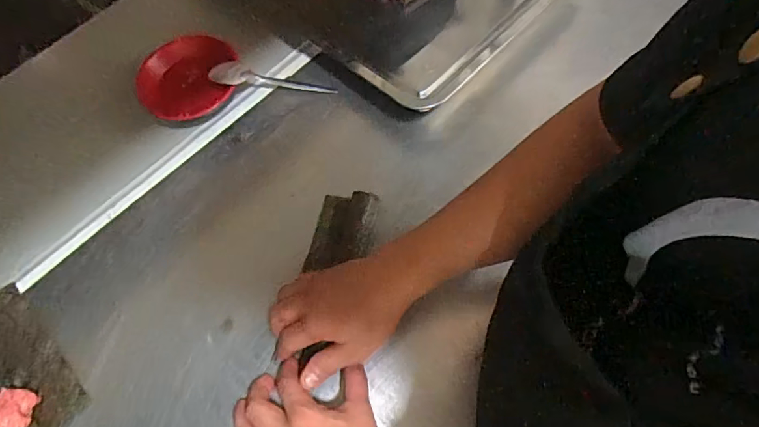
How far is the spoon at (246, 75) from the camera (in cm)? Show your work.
Edge pixels: (209, 79), (335, 89)
Physical span across the line of sight ≈ 17.4 cm
Apparent span = √((335 - 209)² + (89 - 79)²) = 126 px
Focal length ≈ 480 px
Distance = focal length × physical span / apparent span = 480 × 17.4 / 126 = 66.3 cm
